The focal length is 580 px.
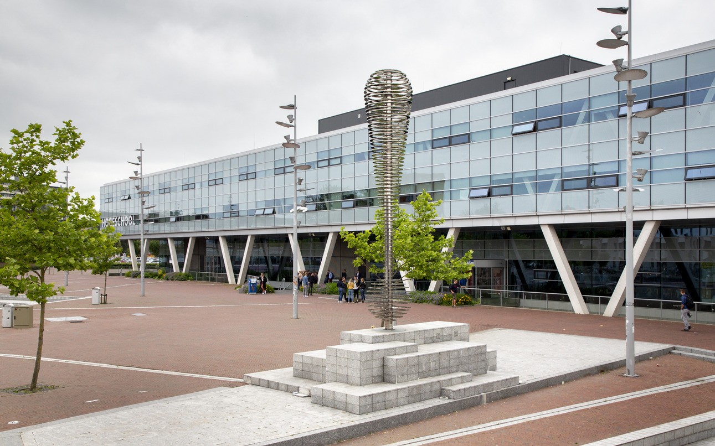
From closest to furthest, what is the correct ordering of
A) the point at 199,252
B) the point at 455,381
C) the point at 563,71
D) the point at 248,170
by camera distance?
the point at 455,381
the point at 563,71
the point at 248,170
the point at 199,252

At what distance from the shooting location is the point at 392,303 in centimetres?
1264

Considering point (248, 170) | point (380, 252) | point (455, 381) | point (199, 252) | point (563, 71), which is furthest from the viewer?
point (199, 252)

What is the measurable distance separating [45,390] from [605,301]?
2410cm

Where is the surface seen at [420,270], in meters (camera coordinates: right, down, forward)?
(3.38, 2.53, 30.86)

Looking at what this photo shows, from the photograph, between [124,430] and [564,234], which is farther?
[564,234]

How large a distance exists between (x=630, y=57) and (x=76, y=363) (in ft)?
51.9

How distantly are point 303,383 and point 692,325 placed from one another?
19.0 m

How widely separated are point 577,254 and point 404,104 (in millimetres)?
22792

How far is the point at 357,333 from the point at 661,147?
19.1 meters

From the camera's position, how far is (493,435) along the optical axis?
9.17m

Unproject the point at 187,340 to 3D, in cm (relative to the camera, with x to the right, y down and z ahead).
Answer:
(-560, 386, 1902)

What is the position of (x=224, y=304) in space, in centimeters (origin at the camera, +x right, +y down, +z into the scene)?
(-756, 465, 3281)

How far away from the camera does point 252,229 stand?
50.7 metres

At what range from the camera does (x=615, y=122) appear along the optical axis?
2642 centimetres

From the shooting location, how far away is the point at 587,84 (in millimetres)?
27484

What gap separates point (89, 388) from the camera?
12.1m

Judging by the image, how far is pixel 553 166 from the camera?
28.7 metres

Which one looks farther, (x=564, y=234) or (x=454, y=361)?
(x=564, y=234)

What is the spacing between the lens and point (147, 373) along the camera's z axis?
1367 cm

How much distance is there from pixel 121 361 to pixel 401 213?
1992 cm

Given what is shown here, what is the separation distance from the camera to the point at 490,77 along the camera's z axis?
141 feet

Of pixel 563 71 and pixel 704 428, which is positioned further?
pixel 563 71
